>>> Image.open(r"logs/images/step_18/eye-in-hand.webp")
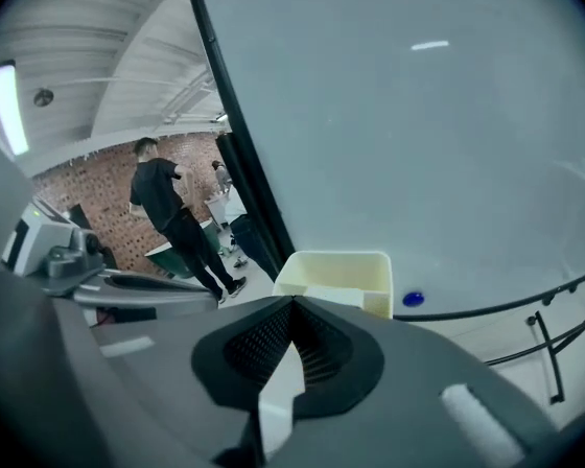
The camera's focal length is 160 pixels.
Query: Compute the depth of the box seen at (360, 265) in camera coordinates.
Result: ~173 mm
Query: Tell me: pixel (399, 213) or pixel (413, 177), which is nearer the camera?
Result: Pixel (413, 177)
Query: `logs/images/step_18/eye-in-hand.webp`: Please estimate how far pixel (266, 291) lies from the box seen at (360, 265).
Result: ~1504 mm
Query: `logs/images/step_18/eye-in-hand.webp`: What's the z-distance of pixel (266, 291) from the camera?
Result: ~1535 mm
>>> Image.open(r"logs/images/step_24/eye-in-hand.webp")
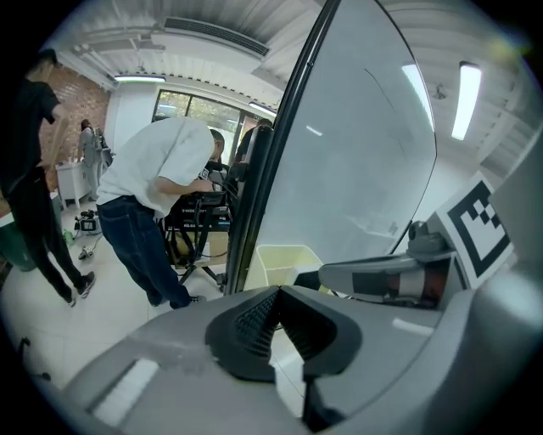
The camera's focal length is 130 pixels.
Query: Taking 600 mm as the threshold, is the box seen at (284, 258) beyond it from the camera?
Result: No
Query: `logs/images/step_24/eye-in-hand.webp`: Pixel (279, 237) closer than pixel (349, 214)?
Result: Yes
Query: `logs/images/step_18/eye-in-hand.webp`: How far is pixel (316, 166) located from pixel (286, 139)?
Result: ~37 mm
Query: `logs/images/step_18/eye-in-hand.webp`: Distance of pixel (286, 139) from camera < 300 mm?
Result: Yes
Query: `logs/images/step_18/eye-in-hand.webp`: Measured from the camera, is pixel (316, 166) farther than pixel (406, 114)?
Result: Yes
